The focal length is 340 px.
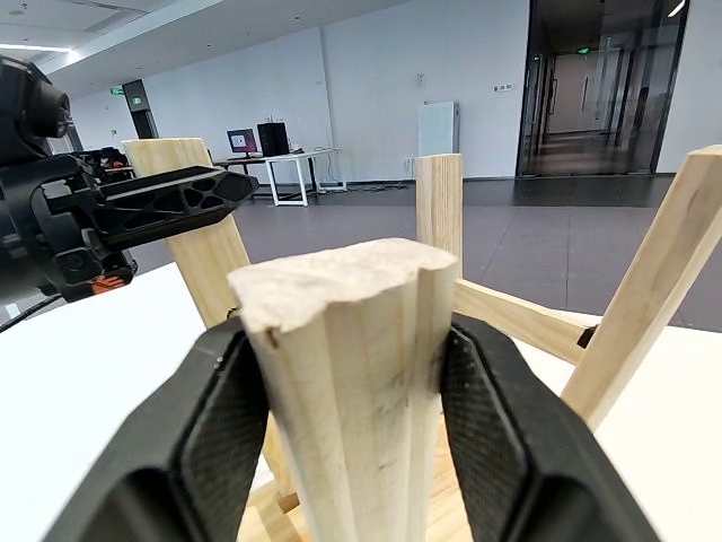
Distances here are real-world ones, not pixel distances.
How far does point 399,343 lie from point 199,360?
43 mm

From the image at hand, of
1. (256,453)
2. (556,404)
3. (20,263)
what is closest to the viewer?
(556,404)

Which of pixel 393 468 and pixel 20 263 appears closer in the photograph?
pixel 393 468

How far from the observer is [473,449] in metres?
0.071

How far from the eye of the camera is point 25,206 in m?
0.128

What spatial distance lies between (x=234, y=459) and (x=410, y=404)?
0.141 ft

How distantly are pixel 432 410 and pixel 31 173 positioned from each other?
0.564 ft

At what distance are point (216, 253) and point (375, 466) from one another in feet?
0.365

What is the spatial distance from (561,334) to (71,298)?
26.3cm

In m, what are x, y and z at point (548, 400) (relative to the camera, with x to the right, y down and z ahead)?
(0.034, 0.020, 0.062)

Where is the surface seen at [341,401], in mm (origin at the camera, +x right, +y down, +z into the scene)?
(-4, 25, 77)

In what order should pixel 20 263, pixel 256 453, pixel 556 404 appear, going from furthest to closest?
pixel 20 263, pixel 256 453, pixel 556 404

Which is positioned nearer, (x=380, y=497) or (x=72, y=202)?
(x=380, y=497)

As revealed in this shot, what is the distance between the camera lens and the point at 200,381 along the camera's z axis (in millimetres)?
65

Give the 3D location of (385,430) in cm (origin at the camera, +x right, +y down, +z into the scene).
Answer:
(0.7, 3.6, 8.8)

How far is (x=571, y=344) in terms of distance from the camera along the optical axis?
214 mm

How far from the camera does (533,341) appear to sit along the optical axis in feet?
0.783

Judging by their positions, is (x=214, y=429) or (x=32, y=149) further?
(x=32, y=149)

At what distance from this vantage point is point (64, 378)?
1.375ft

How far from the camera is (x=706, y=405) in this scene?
29.4cm

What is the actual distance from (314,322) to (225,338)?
2.3 cm

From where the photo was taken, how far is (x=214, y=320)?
150mm

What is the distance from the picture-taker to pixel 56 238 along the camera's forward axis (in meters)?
0.129
